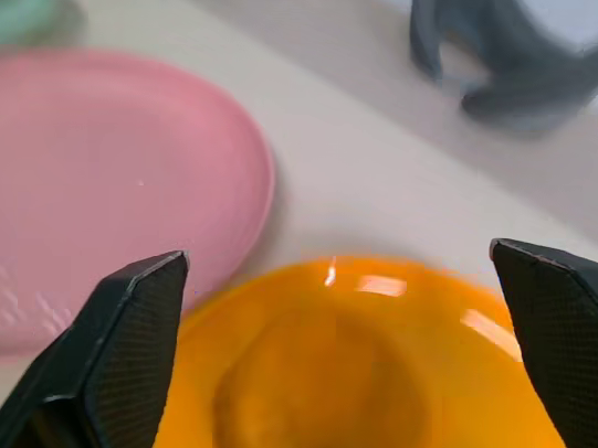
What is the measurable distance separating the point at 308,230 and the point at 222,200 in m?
0.047

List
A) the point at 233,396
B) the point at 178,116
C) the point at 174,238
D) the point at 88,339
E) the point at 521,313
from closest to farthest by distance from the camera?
the point at 88,339, the point at 521,313, the point at 233,396, the point at 174,238, the point at 178,116

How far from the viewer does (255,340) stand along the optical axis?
17.3cm

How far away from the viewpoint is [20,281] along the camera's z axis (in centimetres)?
18.2

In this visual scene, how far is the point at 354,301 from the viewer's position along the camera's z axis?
19.7cm

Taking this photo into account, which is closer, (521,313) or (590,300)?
(590,300)

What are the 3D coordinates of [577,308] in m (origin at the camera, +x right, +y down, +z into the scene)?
(0.046, 0.014, 0.071)

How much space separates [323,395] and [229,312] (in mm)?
49

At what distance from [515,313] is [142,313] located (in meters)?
0.075

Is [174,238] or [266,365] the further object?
[174,238]

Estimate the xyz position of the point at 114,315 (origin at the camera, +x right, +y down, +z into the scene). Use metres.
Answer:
(-0.029, 0.014, 0.066)

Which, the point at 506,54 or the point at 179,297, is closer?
the point at 179,297

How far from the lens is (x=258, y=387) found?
16.0cm

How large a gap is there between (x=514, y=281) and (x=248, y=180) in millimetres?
164

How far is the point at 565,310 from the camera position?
7.5cm

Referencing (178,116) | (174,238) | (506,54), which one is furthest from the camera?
(506,54)

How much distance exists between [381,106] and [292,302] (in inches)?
8.20

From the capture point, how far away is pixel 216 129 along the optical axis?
0.259 meters

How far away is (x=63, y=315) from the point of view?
0.173m

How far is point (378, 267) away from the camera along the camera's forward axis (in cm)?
20.5

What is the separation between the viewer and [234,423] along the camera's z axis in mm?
150

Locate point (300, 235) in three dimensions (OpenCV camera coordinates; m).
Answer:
(0.001, 0.006, 0.226)

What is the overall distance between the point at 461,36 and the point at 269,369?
13.46 inches
